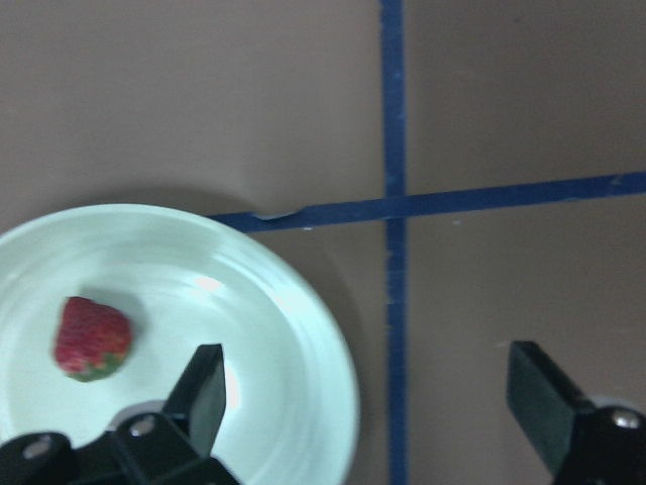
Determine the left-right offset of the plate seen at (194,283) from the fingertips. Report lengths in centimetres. Left 7.3cm
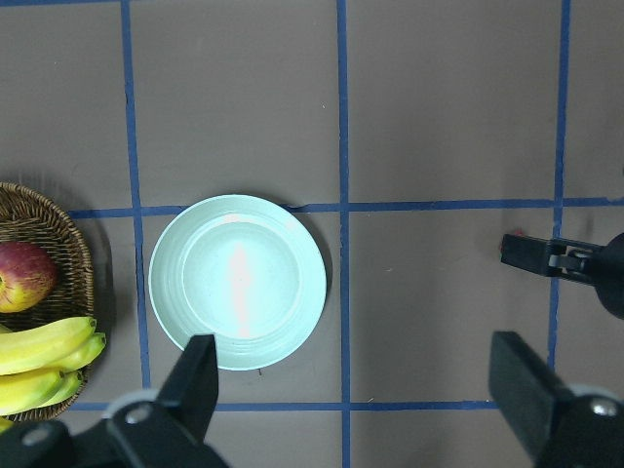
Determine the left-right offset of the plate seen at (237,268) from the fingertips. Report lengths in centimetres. Left 11.4cm
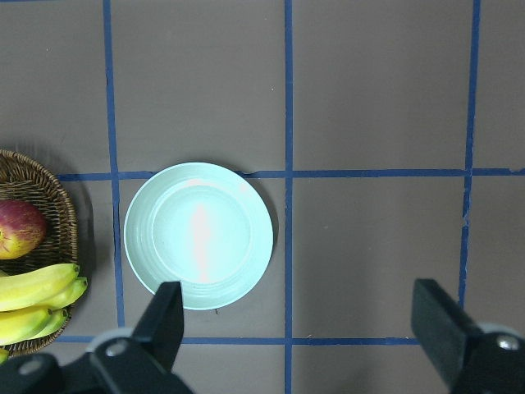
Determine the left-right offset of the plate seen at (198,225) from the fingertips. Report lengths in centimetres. Left 11.6cm
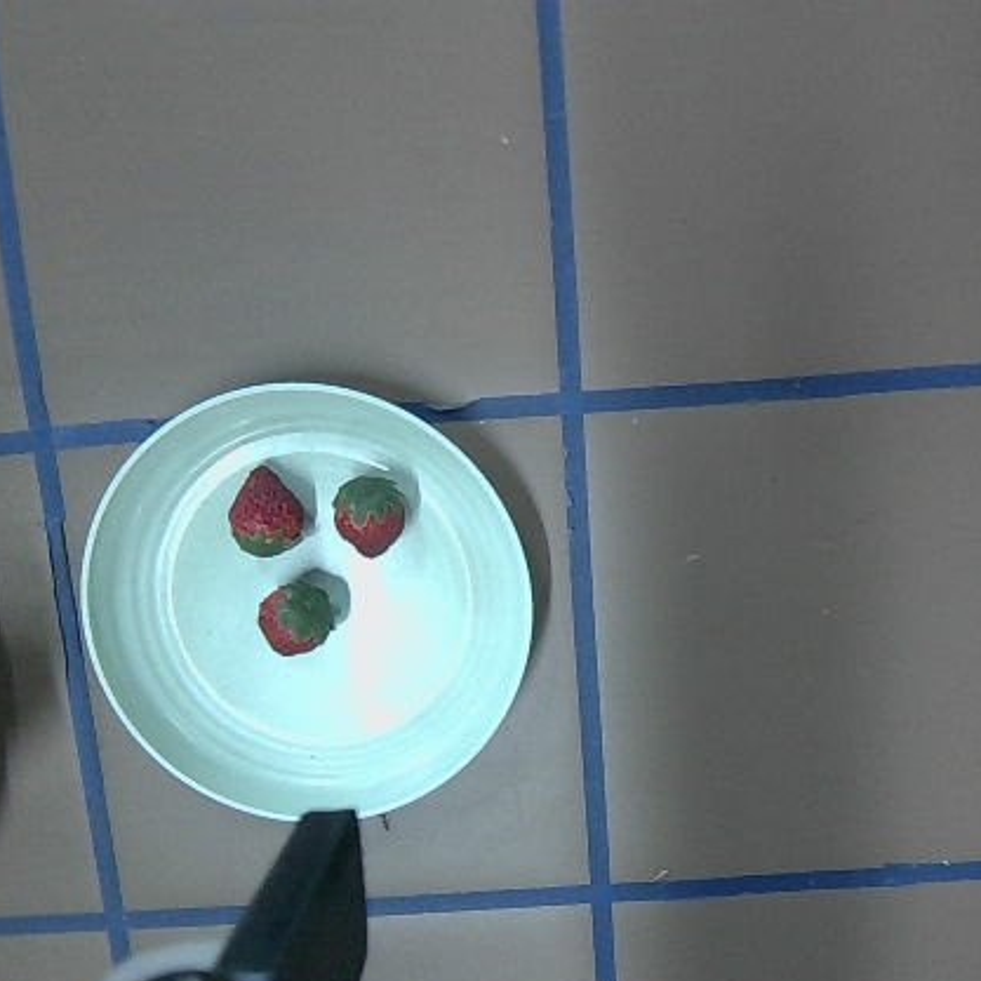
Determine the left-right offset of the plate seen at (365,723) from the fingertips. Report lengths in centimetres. Left 13.3cm
